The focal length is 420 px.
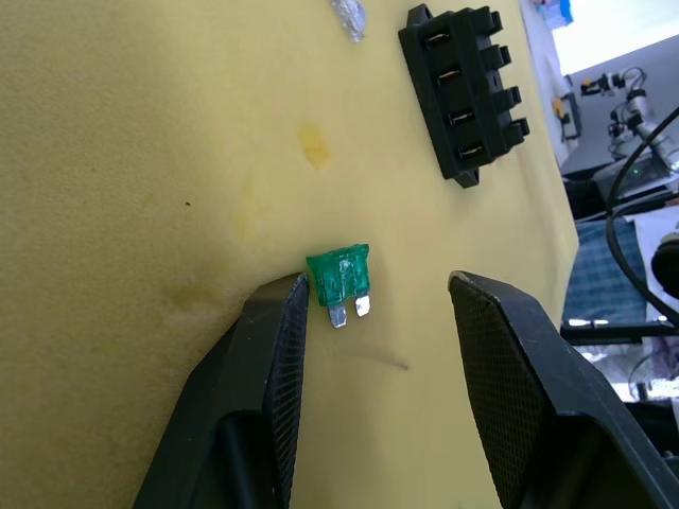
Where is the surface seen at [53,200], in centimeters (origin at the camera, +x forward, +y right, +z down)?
(6.1, -4.2, -0.7)

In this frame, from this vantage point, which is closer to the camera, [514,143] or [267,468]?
[267,468]

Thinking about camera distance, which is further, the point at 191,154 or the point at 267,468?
the point at 191,154

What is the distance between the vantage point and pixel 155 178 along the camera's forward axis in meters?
0.074

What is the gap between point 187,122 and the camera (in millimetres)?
81

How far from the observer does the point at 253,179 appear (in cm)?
9.3

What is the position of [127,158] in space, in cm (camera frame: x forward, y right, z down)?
(7.1, -3.6, -1.6)

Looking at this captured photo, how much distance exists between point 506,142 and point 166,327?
0.505 ft

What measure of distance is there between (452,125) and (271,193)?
0.359 feet

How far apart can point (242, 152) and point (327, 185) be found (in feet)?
0.095

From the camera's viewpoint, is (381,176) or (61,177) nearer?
(61,177)

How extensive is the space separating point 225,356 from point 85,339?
0.82 inches

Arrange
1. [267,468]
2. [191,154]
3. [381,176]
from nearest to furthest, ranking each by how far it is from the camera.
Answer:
[267,468], [191,154], [381,176]

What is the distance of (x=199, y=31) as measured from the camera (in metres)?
0.087

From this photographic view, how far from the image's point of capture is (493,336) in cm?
7.2

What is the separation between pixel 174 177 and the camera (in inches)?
3.05

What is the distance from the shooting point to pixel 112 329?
0.212 feet

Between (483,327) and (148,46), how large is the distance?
0.268 feet

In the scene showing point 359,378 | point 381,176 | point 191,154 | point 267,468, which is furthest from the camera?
point 381,176

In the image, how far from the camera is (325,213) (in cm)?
11.1

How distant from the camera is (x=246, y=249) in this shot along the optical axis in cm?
8.8

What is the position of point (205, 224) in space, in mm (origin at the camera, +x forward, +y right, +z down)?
(81, -26, -5)

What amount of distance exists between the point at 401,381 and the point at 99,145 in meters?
0.097
